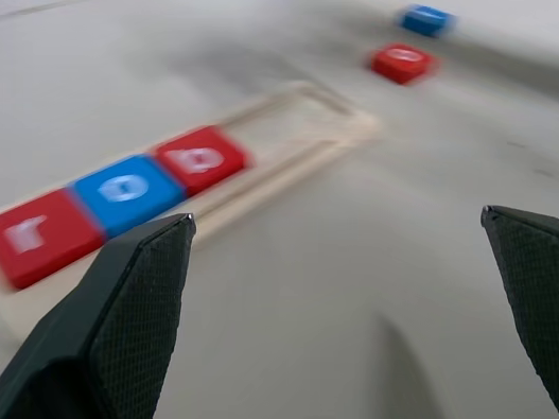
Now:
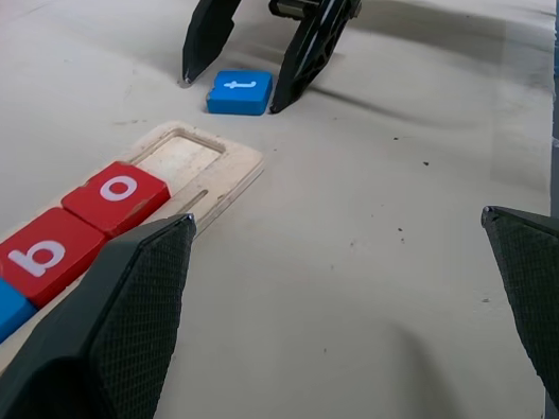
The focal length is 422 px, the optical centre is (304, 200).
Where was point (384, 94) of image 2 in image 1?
[508, 104]
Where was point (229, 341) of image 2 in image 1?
[337, 270]
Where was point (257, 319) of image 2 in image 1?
[364, 260]
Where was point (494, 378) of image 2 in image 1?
out of view
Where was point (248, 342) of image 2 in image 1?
[354, 275]
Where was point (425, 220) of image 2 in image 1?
hidden
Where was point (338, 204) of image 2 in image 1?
[451, 186]
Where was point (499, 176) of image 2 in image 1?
out of view
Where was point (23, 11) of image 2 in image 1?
out of view
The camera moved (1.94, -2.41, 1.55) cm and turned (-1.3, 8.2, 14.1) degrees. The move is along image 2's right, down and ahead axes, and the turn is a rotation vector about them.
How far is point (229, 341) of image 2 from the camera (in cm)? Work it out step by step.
Match in image 1: (337, 270)
Lens distortion: small
Corrected for the turn = (337, 270) rotated by (1.3, -8.2, -14.1) degrees = (292, 257)
Parallax in y = 257 − 341 = -84 px
Pixels from centre = 257 − 200 = 57 px
Depth = (focal length × move down − pixels from centre × move ahead) / parallax = (422 × (-2.41) − 57 × 1.55) / (-84) = (-1017.02 − 88.35) / (-84) = -1105.37 / (-84) = 13.2 cm
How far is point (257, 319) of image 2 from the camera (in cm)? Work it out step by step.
Match in image 1: (364, 260)
Lens distortion: small
Corrected for the turn = (364, 260) rotated by (1.3, -8.2, -14.1) degrees = (315, 241)
Parallax in y = 241 − 319 = -78 px
Pixels from centre = 241 − 200 = 41 px
Depth = (focal length × move down − pixels from centre × move ahead) / parallax = (422 × (-2.41) − 41 × 1.55) / (-78) = (-1017.02 − 63.55) / (-78) = -1080.57 / (-78) = 13.9 cm
